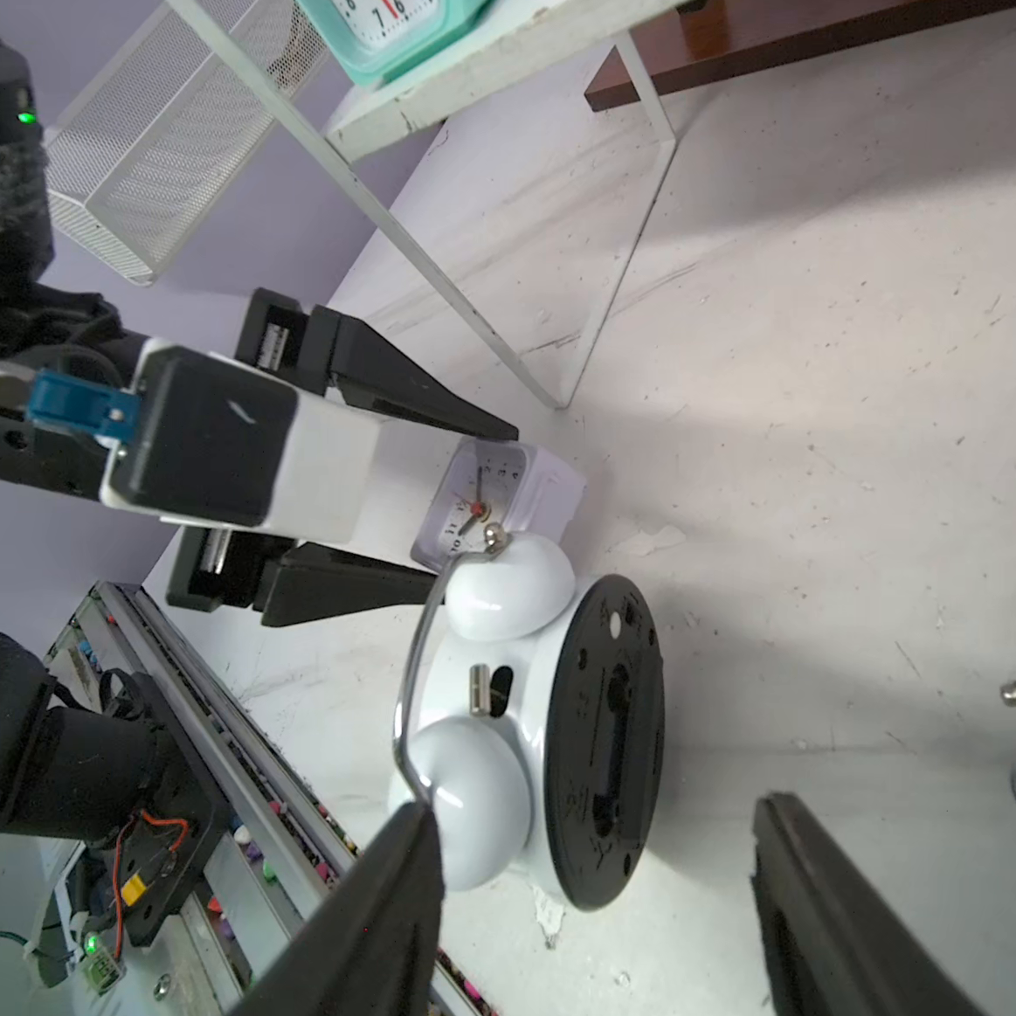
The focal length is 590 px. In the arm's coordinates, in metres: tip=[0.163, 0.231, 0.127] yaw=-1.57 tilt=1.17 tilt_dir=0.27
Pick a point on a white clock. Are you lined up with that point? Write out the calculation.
White clock: pixel (511, 481)
Where the gripper would land if lowered vertically: (801, 888)
Offset right in the image ≈ -0.078 m
Offset up in the image ≈ 0.133 m
Image right, in the arm's axes = (cos(yaw), sin(yaw)) = (cos(-1.57), sin(-1.57)) = (0.001, -1.000)
Image up, in the arm's axes = (-sin(yaw), cos(yaw)) = (1.000, 0.001)
Move = offset right × image right + offset up × image up = -0.078 × (0.001, -1.000) + 0.133 × (1.000, 0.001) = (0.133, 0.078) m
Target = tip + move = (0.163, 0.231) + (0.133, 0.078) = (0.296, 0.309) m
Length of the move = √(0.133² + 0.078²) = 0.154 m
Lined up (within 0.02 m)? 0.154 ≥ 0.02, so no
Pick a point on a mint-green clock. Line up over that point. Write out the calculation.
Mint-green clock: pixel (383, 23)
Where the gripper would land if lowered vertically: (801, 888)
Offset right in the image ≈ -0.040 m
Offset up in the image ≈ 0.210 m
Image right, in the arm's axes = (cos(yaw), sin(yaw)) = (cos(-1.57), sin(-1.57)) = (0.001, -1.000)
Image up, in the arm's axes = (-sin(yaw), cos(yaw)) = (1.000, 0.001)
Move = offset right × image right + offset up × image up = -0.040 × (0.001, -1.000) + 0.210 × (1.000, 0.001) = (0.210, 0.040) m
Target = tip + move = (0.163, 0.231) + (0.210, 0.040) = (0.373, 0.271) m
Length of the move = √(0.210² + 0.040²) = 0.214 m
Already lined up (within 0.02 m)? 0.214 ≥ 0.02, so no
